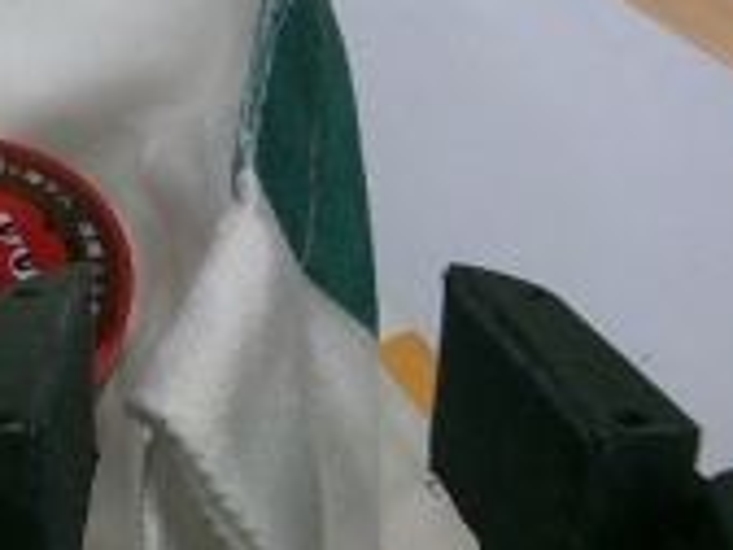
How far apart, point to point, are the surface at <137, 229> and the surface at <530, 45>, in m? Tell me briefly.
Looks like 0.213 m.
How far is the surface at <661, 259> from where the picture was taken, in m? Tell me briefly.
Somewhere near 0.350 m.
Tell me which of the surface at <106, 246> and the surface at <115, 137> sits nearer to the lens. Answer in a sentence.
The surface at <106, 246> is nearer the lens.
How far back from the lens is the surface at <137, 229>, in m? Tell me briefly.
Estimated at 0.224 m.
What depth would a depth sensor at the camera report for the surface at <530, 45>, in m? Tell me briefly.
Roughly 0.385 m from the viewpoint.
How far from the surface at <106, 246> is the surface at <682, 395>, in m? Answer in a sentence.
My estimate is 0.208 m.
